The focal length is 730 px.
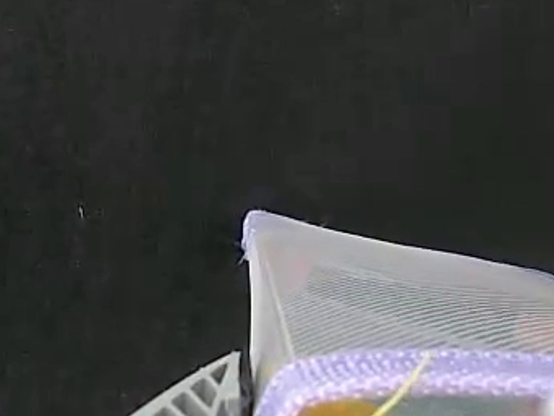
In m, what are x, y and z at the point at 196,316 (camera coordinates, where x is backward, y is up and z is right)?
(-0.273, -0.040, -0.030)

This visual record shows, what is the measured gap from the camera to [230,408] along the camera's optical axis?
12.0cm

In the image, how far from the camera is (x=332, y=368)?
0.113 metres

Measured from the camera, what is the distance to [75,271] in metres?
0.268

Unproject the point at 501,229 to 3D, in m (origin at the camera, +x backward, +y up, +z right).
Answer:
(-0.291, -0.008, 0.090)

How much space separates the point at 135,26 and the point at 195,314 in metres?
0.107

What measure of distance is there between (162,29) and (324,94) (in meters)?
0.064

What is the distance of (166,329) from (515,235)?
0.468 ft

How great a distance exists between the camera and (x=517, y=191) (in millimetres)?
293

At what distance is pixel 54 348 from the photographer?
26.6 cm

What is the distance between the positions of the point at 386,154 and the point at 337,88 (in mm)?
32

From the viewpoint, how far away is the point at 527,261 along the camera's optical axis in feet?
0.959

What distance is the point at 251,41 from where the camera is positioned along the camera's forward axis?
0.922 ft

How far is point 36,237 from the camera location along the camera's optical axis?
0.267 meters
